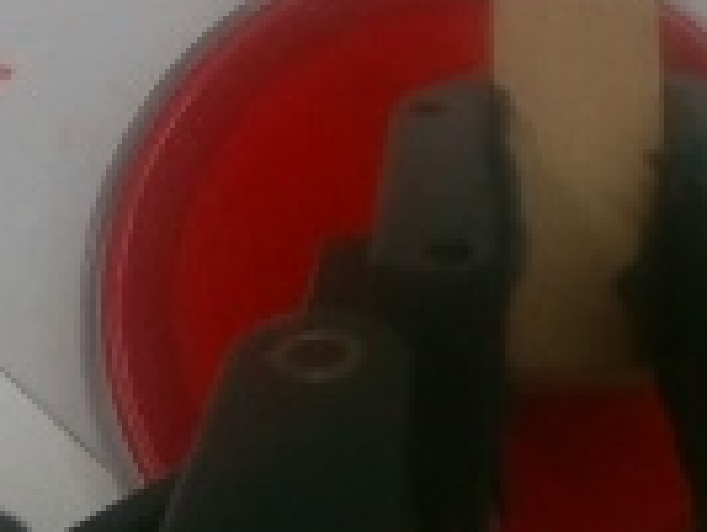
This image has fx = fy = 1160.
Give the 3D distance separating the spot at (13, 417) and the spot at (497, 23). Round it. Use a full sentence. Measured in 3D, the distance from the spot at (13, 417) to the spot at (497, 23) is 7 cm.
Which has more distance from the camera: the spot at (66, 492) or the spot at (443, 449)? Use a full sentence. Between the spot at (443, 449) and the spot at (66, 492), the more distant from the lens is the spot at (66, 492).
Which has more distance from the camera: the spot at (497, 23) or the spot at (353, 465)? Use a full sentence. Comparing the spot at (497, 23) and the spot at (353, 465), the more distant object is the spot at (497, 23).
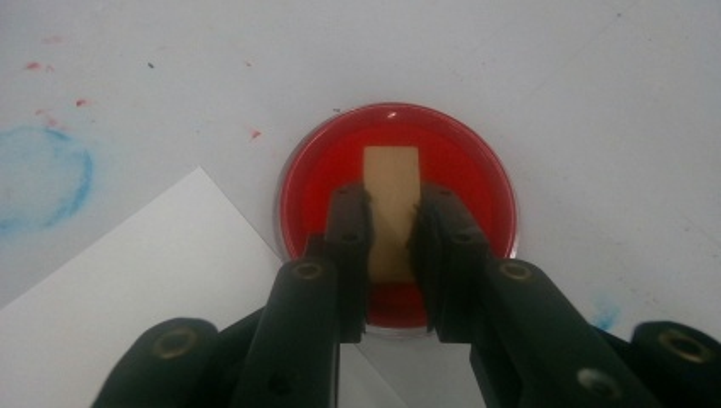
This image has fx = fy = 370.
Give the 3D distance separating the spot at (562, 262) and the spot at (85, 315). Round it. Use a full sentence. Measured in 3D, the distance from the spot at (562, 262) to the spot at (85, 315) is 16 cm.
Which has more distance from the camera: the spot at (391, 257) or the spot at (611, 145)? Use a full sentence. Between the spot at (611, 145) and the spot at (391, 257), the more distant from the lens is the spot at (611, 145).
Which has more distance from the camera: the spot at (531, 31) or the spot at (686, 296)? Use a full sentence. Comparing the spot at (531, 31) and the spot at (686, 296), the more distant object is the spot at (531, 31).
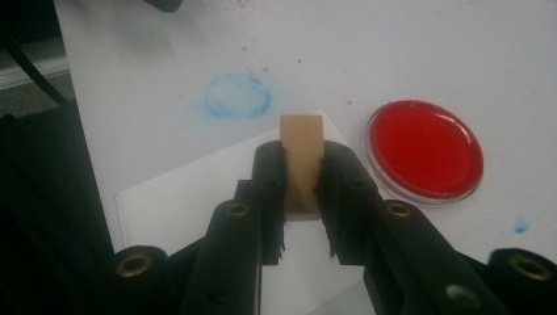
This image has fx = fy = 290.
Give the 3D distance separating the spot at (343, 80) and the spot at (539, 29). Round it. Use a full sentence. Measured in 3D, the distance from the spot at (343, 80) to the spot at (539, 29) is 23 cm.
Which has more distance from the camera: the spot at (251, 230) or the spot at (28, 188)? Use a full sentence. Between the spot at (28, 188) and the spot at (251, 230), the more distant from the lens is the spot at (28, 188).
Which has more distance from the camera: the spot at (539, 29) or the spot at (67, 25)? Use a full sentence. Comparing the spot at (539, 29) and the spot at (67, 25), the more distant object is the spot at (539, 29).
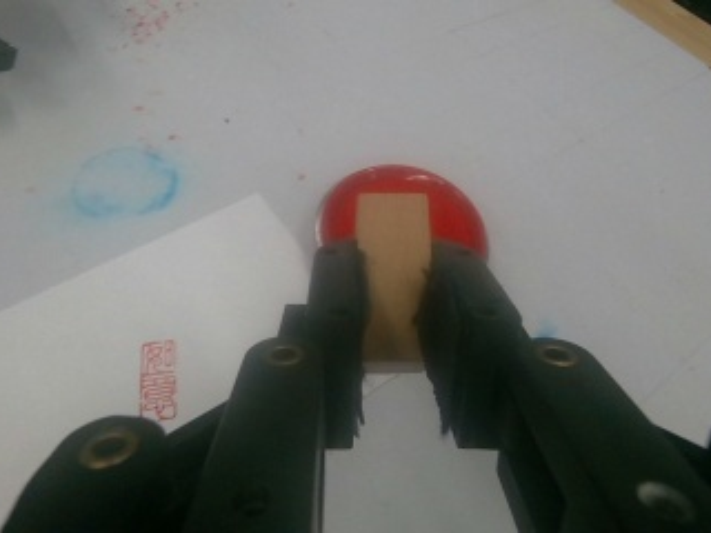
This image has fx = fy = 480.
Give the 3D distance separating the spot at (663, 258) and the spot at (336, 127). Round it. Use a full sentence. Measured in 3D, the distance from the spot at (663, 258) to the spot at (336, 127) is 19 cm.
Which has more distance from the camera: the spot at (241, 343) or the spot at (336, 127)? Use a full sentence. Between the spot at (336, 127) and the spot at (241, 343), the more distant from the lens is the spot at (336, 127).
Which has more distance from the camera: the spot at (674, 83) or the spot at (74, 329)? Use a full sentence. Comparing the spot at (674, 83) and the spot at (74, 329), the more distant object is the spot at (674, 83).
